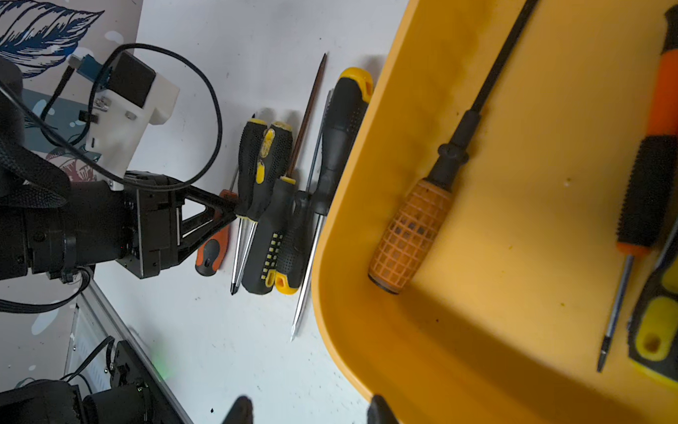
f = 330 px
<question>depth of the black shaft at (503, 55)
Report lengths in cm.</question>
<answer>19.3</answer>
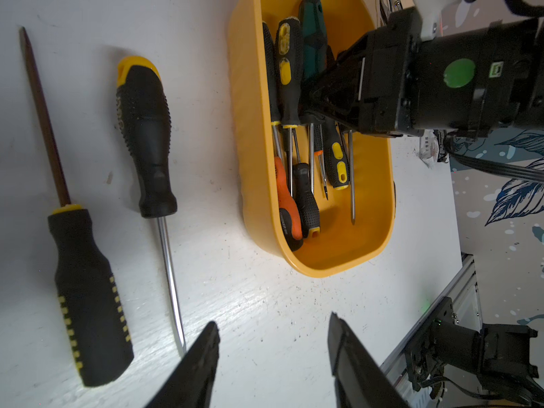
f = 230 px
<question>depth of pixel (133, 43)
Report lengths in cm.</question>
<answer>16.1</answer>
